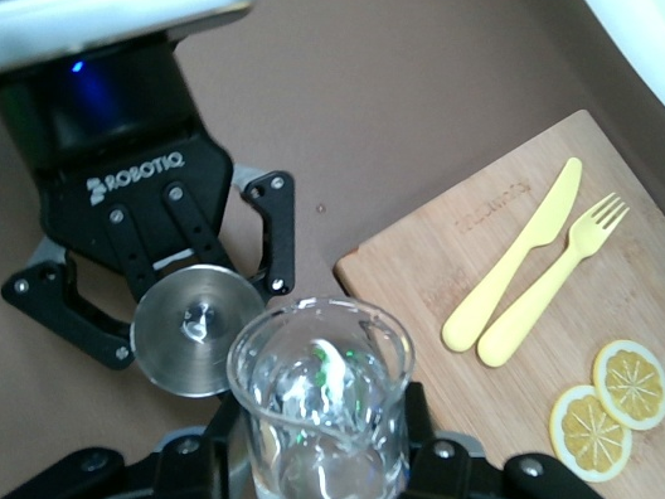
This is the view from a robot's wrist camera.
Find the depth of the jigger seen at x=197, y=329. (in cm) 19.8 cm
Measure how far the spot at x=428, y=422 and the spot at x=107, y=400 are from each other. (in cm) 22.6 cm
Please report the distance between the lens and the spot at x=457, y=146. (in cm) 36.2 cm
Which sits further from the lens, the spot at x=107, y=400 or the spot at x=95, y=454? The spot at x=107, y=400
